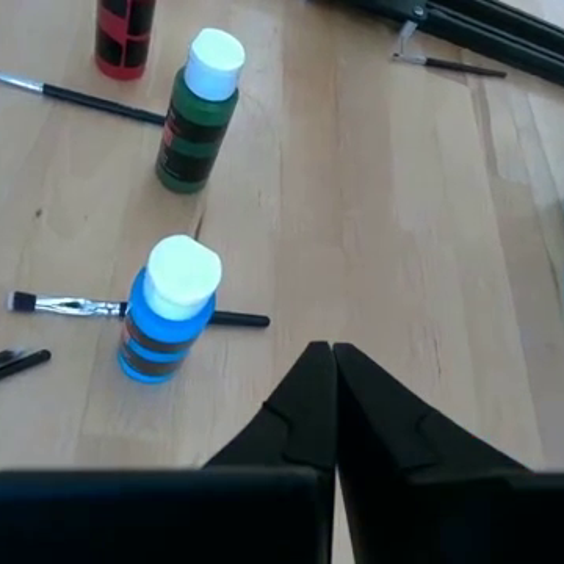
1. Please provide the camera-relative position of the thin dark paintbrush as an (x, y, z) triple in centimetres, using the convention x forward, y left, z up.
(26.1, 11.1, -1.4)
